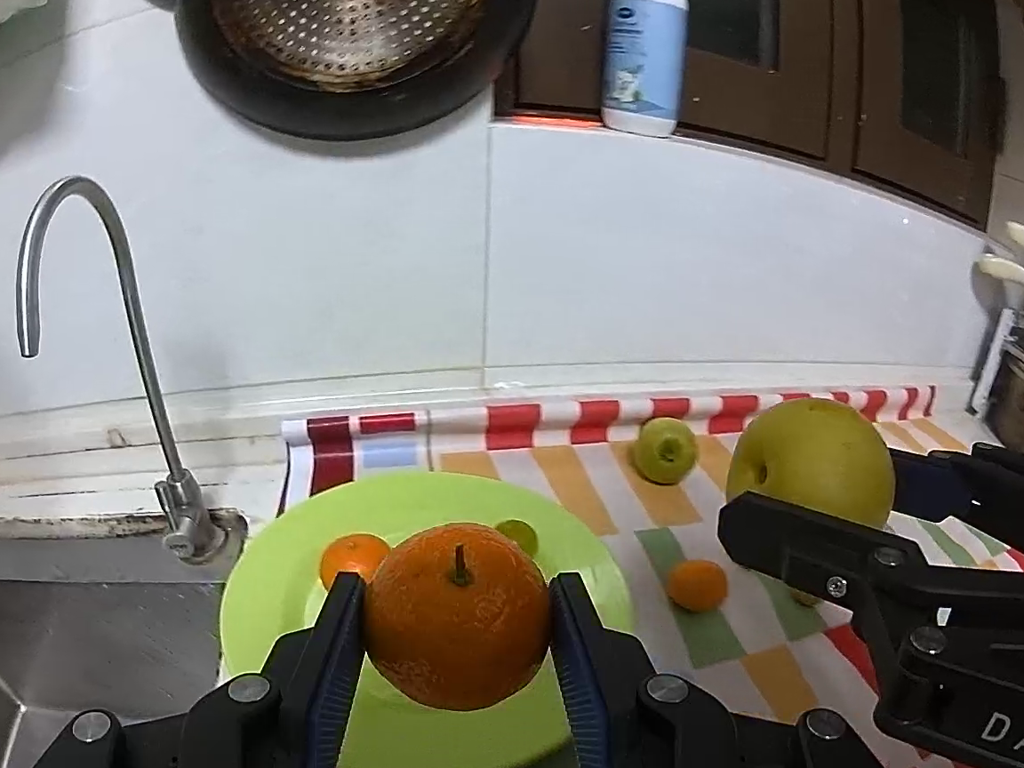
Input: To shift the view from the large orange at pixel (458, 644) toward the big yellow-green pear-like fruit at pixel (811, 458), should the camera pan left or right?
Output: right
Input: Sweeping across the picture rightward, which of the big yellow-green pear-like fruit at pixel (811, 458) or the small tangerine at pixel (351, 556) gets touched last?
Output: the big yellow-green pear-like fruit
